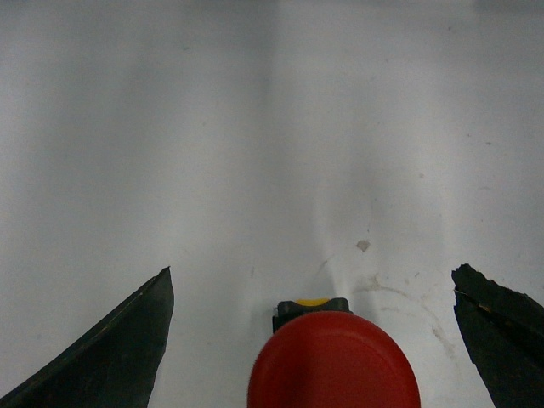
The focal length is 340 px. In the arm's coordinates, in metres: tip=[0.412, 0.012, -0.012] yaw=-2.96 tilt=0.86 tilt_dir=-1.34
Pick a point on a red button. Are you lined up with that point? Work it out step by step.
Red button: at (334, 362)
Where the gripper would land if lowered vertically: (309, 298)
Error right in the picture ≈ 0.005 m
Error up in the picture ≈ -0.019 m
Picture right, in the arm's axes = (cos(yaw), sin(yaw)) = (cos(-2.96), sin(-2.96)) = (-0.984, -0.181)
Picture up, in the arm's axes = (-sin(yaw), cos(yaw)) = (0.181, -0.984)
Move = error right × picture right + error up × picture up = 0.005 × (-0.984, -0.181) + (-0.019) × (0.181, -0.984) = (-0.008, 0.018) m
Goal = tip + move = (0.412, 0.012) + (-0.008, 0.018) = (0.404, 0.030) m
Length of the move = √((-0.008)² + 0.018²) = 0.01970 m
Lined up (within 0.02 m)? 0.01970 < 0.02, so yes
